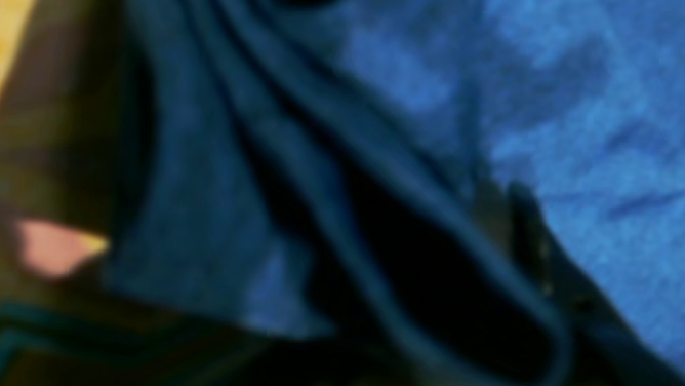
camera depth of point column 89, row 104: 0.079 m
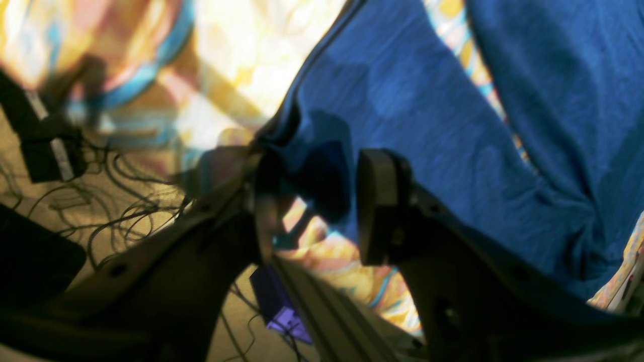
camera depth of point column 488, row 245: 0.066 m
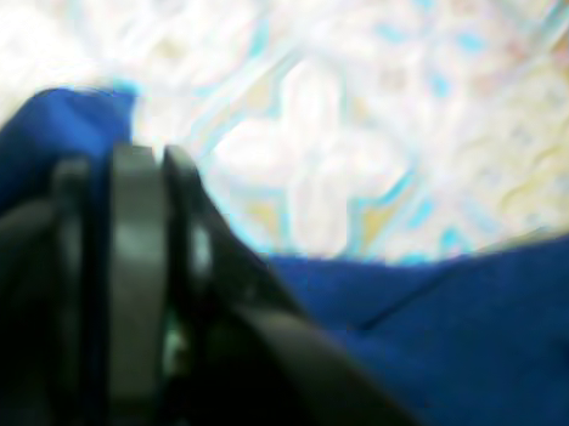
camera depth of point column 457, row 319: 0.282 m
